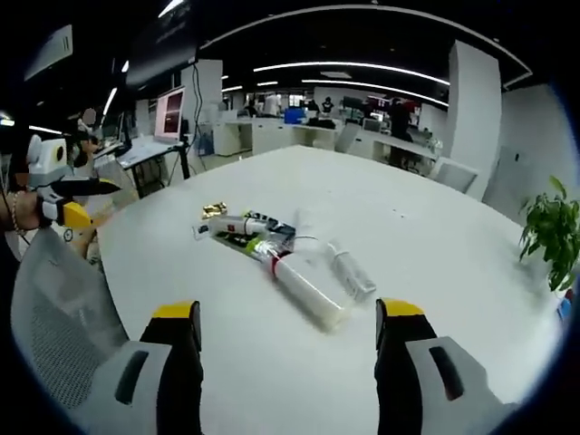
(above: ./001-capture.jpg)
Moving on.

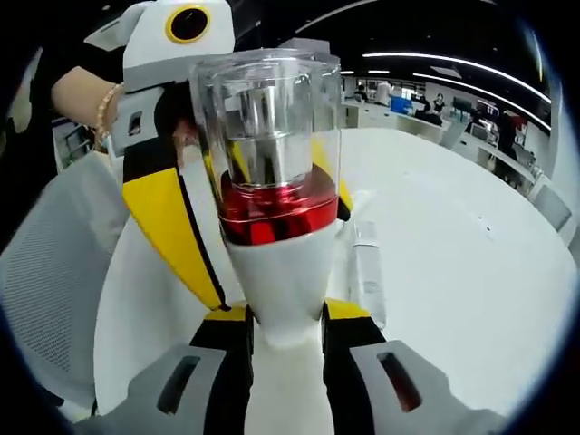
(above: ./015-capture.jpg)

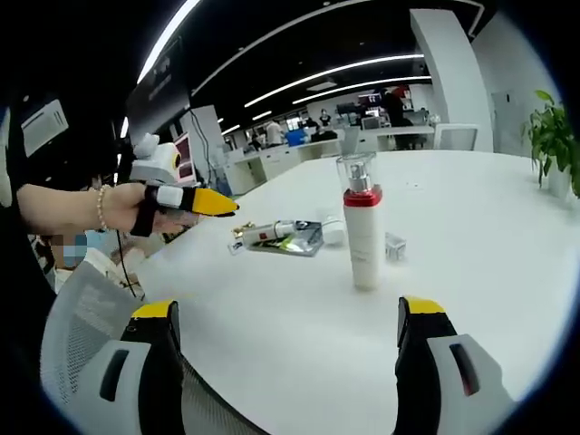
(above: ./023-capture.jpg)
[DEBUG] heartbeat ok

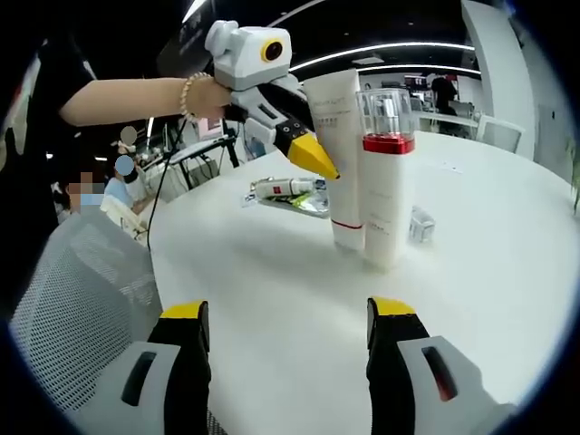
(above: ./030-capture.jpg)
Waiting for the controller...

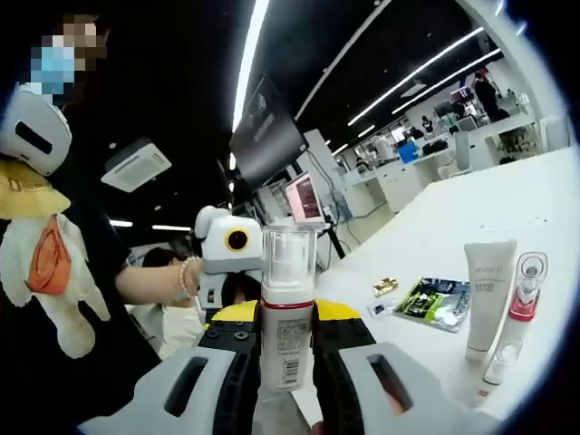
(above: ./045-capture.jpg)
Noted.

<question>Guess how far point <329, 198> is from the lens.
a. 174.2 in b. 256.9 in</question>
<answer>a</answer>
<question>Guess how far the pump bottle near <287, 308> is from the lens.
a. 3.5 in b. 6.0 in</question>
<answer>a</answer>
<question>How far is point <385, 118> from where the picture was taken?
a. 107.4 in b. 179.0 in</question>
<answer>b</answer>
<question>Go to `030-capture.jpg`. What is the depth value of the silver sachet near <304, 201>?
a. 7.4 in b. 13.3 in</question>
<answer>b</answer>
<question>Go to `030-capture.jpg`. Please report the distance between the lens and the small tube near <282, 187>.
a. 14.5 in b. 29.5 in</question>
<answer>a</answer>
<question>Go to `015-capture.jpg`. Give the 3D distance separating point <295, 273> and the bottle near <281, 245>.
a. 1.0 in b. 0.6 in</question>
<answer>b</answer>
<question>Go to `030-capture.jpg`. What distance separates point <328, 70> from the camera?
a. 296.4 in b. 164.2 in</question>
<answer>b</answer>
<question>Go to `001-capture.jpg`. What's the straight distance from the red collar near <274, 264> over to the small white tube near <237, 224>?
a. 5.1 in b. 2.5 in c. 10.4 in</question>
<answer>a</answer>
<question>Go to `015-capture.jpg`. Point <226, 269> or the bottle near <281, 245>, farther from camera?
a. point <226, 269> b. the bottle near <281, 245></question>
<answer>a</answer>
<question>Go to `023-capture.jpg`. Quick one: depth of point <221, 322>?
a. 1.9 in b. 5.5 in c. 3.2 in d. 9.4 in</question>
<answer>d</answer>
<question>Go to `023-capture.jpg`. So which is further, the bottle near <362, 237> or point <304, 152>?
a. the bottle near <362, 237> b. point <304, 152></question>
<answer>b</answer>
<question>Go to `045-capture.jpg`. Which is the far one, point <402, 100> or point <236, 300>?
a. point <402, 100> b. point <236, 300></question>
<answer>a</answer>
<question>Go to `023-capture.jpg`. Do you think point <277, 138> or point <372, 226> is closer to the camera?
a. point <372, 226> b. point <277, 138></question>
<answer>a</answer>
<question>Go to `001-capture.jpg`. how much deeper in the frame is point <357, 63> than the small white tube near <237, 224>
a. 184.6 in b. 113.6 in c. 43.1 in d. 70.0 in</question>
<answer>b</answer>
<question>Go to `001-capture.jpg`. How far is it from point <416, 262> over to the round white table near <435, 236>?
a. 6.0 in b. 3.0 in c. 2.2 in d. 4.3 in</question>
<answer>a</answer>
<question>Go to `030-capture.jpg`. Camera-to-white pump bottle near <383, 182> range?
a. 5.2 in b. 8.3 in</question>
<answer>a</answer>
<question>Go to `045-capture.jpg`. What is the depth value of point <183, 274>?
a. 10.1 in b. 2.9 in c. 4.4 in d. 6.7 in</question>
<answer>a</answer>
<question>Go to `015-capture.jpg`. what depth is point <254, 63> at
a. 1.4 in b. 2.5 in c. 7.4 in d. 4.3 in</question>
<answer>a</answer>
